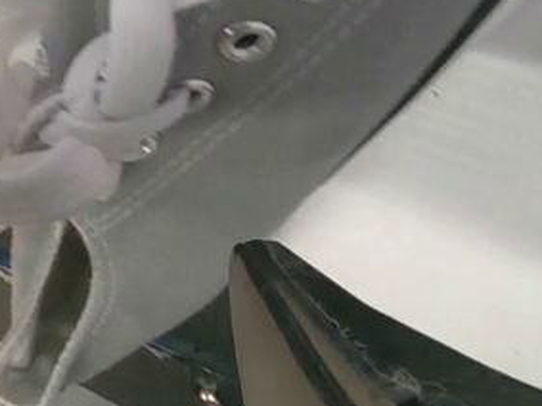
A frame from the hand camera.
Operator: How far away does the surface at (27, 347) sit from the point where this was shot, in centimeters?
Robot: Approx. 22.0cm
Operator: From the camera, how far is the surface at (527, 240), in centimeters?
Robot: Approx. 21.2cm
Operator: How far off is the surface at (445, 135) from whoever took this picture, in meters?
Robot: Approx. 0.199m
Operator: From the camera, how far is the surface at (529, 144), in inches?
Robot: Approx. 7.5in
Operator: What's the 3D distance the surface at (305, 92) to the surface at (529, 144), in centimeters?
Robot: Approx. 6.3cm
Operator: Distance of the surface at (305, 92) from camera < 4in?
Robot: No
